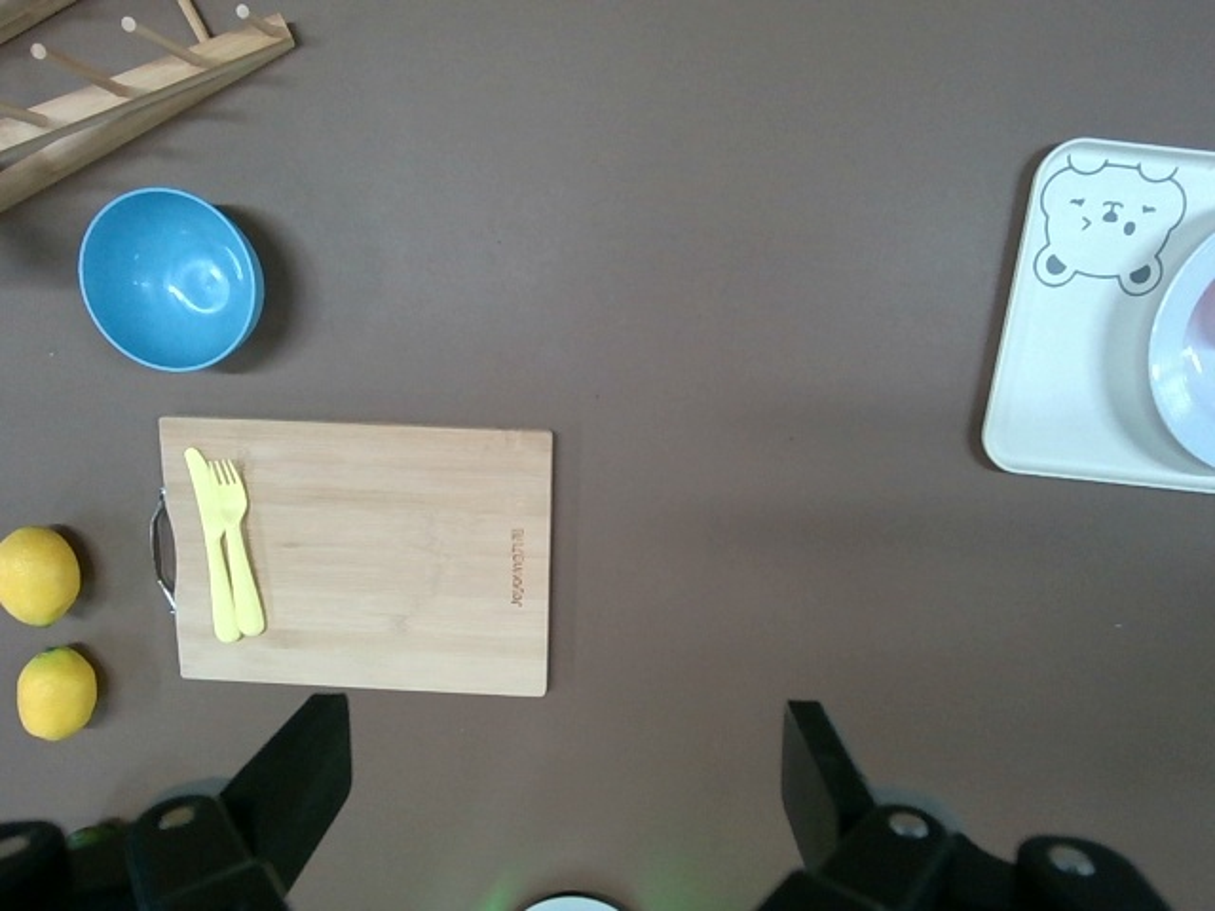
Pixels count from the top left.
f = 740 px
(1) Tell me the width of the cutting board in the real world.
Solution: 32.5 cm
